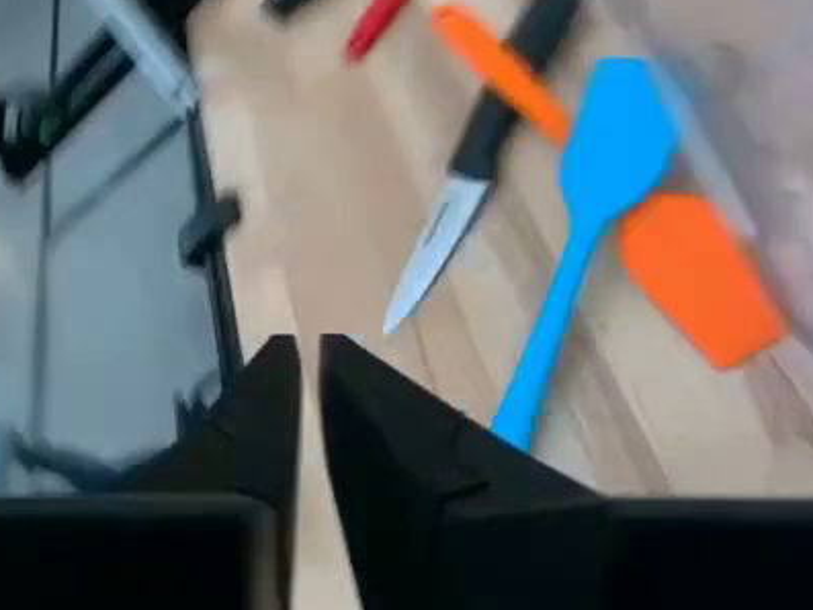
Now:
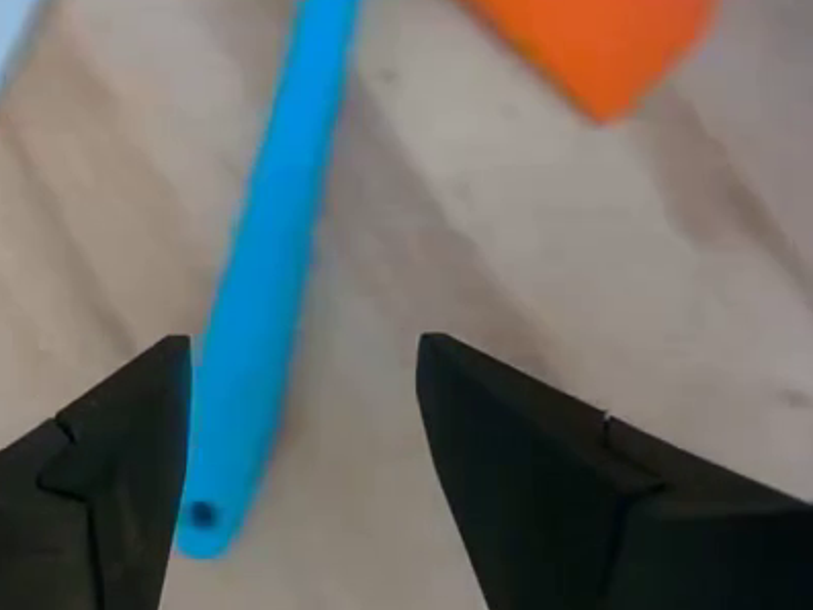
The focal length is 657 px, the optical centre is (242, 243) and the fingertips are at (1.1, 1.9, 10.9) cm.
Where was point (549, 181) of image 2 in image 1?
[686, 395]
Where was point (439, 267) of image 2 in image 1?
[618, 430]
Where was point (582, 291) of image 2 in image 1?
[698, 459]
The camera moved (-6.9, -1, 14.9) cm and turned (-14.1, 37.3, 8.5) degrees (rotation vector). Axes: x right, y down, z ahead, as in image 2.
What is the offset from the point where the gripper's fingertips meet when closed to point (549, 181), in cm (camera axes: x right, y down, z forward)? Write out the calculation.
Same point in image 1: (686, 395)
Lens distortion: small
Without the rotation = (686, 395) rotated by (14.1, -37.3, -8.5) degrees = (204, 189)
Shift in x = 204 - 549 = -345 px
Pixels from centre = 204 - 242 = -38 px
Depth = (focal length * move right - pixels from centre * move ahead) / shift = (657 * (-6.9) - (-38) * 14.9) / (-345) = (-4533.3 - (-566.2)) / (-345) = -3967.1 / (-345) = 11.5 cm
Right of the camera = (x - centre x) * depth / focal length = (549 - 242) * 11.5 / 657 = 5.4 cm
Down from the camera = (y - centre y) * depth / focal length = (181 - 243) * 11.5 / 657 = -1.1 cm
Offset = (right, down, depth) - fingertips = (5.4, -1.1, 11.5) - (1.1, 1.9, 10.9) = (4.3, -3.0, 0.6) cm
Between the fingers? no
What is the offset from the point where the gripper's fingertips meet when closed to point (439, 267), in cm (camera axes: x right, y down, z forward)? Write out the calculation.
Same point in image 1: (618, 430)
Lens distortion: small
Without the rotation = (618, 430) rotated by (14.1, -37.3, -8.5) degrees = (159, 227)
Shift in x = 159 - 439 = -280 px
Pixels from centre = 159 - 242 = -83 px
Depth = (focal length * move right - pixels from centre * move ahead) / shift = (657 * (-6.9) - (-83) * 14.9) / (-280) = (-4533.3 - (-1236.7)) / (-280) = -3296.6 / (-280) = 11.8 cm
Right of the camera = (x - centre x) * depth / focal length = (439 - 242) * 11.8 / 657 = 3.5 cm
Down from the camera = (y - centre y) * depth / focal length = (267 - 243) * 11.8 / 657 = 0.4 cm
Offset = (right, down, depth) - fingertips = (3.5, 0.4, 11.8) - (1.1, 1.9, 10.9) = (2.4, -1.5, 0.9) cm
Between the fingers? maybe
